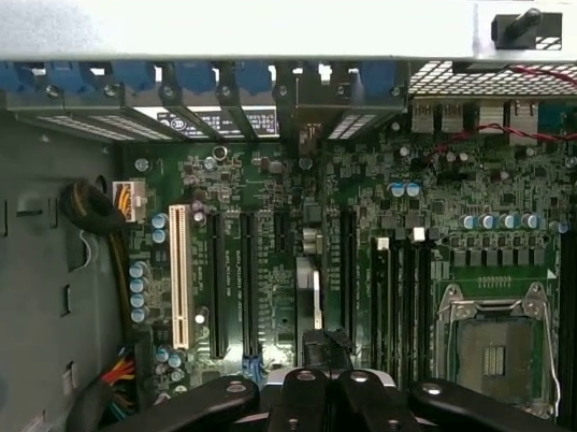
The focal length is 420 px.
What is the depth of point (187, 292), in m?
0.252
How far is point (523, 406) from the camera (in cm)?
27.4
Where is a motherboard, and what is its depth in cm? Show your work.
Position in the image: (407, 239)
Edges: (131, 255), (560, 265)
Apparent span = sqrt((560 - 131)^2 + (265 - 255)^2) = 429 px
Real span ≈ 27.3 cm
Depth = focal length * real span / apparent span = 420 * 27.3 / 429 = 26.7 cm
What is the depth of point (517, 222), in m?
0.268
